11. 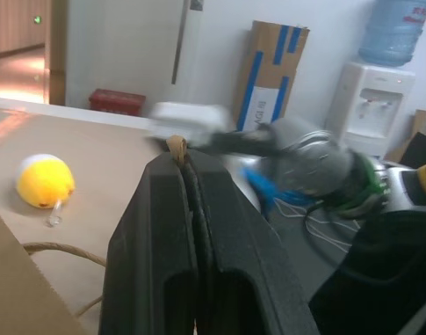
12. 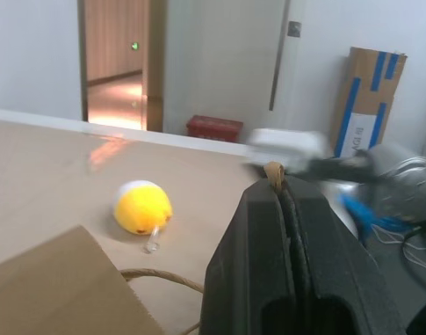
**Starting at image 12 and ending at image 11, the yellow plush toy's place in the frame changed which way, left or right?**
left

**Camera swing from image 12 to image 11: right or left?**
right

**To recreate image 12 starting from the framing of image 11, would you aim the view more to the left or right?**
left

